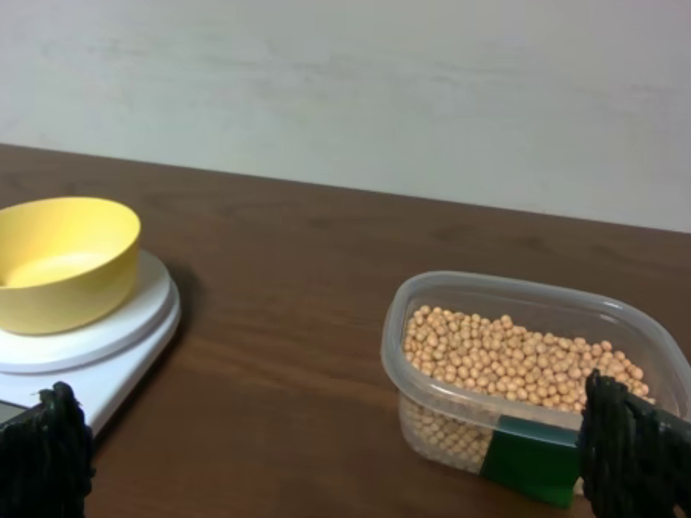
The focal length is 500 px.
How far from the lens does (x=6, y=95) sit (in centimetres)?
65.2

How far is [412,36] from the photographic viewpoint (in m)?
0.528

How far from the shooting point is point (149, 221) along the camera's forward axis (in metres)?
0.517

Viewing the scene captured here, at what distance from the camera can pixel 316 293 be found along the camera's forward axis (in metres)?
0.424

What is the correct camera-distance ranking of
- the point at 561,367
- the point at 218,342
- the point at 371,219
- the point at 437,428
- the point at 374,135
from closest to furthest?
the point at 437,428, the point at 561,367, the point at 218,342, the point at 371,219, the point at 374,135

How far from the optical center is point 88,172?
2.046 ft

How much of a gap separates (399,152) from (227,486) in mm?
429

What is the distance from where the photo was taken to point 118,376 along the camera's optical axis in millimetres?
295

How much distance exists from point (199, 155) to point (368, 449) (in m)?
0.475

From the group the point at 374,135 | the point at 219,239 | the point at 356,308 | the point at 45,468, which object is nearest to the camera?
the point at 45,468

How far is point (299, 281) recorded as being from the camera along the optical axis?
17.17 inches

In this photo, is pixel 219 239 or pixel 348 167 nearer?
pixel 219 239

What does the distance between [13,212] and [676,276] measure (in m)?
0.567

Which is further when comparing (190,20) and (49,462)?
(190,20)

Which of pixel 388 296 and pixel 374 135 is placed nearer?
pixel 388 296

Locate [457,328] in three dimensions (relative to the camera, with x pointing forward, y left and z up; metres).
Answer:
(0.310, -0.069, -0.043)

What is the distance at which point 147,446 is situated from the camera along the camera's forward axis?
28.1cm

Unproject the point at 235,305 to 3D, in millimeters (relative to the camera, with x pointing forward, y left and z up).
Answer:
(402, 90, -38)

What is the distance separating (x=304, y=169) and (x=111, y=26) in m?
0.286

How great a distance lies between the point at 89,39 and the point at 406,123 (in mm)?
401

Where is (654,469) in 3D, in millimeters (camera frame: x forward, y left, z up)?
(79, -48, -33)

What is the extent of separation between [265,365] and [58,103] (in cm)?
52.4

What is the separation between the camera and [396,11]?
20.48 inches
